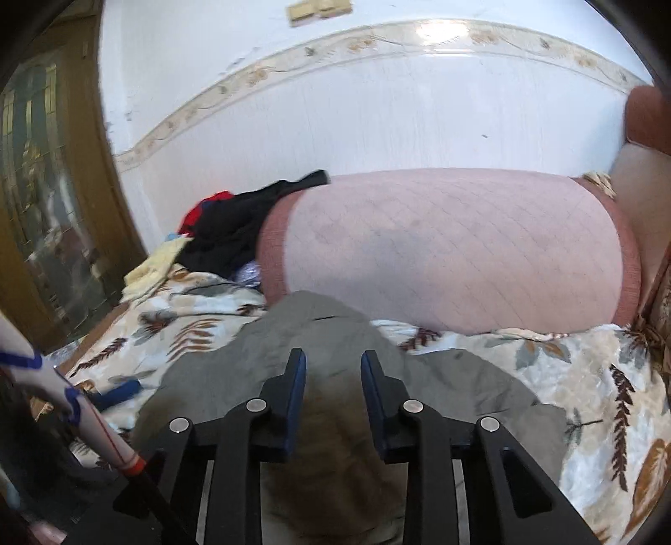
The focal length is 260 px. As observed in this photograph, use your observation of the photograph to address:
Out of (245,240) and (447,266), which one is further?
(245,240)

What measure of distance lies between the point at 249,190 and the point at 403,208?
1.769 ft

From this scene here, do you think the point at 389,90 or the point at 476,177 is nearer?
the point at 476,177

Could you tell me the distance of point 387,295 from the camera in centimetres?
38.5

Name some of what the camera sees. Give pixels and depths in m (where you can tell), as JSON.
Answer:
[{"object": "white tiled wall", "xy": [378, 118], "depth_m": 0.502}, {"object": "pink bolster pillow", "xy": [453, 247], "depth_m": 0.336}, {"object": "wooden door", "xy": [50, 201]}]

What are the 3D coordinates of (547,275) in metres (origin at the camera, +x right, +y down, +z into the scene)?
(0.315, -0.021, 0.280)

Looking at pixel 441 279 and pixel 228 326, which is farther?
pixel 228 326

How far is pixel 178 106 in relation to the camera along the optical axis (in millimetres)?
627

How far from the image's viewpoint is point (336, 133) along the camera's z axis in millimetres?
557

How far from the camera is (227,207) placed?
655 millimetres

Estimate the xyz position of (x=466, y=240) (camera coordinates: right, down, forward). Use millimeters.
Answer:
(193, -71, 331)

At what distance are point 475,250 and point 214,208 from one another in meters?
0.673

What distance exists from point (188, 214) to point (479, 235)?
2.732 feet

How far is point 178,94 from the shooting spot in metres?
0.599

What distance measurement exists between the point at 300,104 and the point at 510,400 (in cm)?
72.8

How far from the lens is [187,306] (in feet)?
1.679

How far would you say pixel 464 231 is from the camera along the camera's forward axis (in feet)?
1.093

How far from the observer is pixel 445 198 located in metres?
0.366
